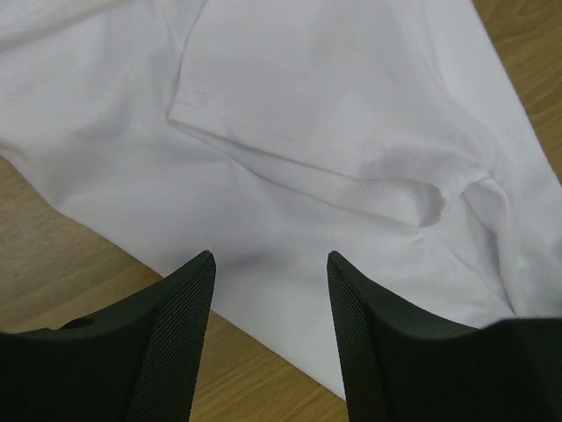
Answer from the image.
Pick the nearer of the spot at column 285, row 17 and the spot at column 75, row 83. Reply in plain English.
Of the spot at column 285, row 17 and the spot at column 75, row 83, the lower depth value goes to the spot at column 75, row 83.

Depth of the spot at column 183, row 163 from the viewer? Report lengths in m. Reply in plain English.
Along the camera's viewing axis, the spot at column 183, row 163 is 0.170 m out.

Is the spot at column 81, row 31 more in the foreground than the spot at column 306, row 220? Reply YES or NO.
YES

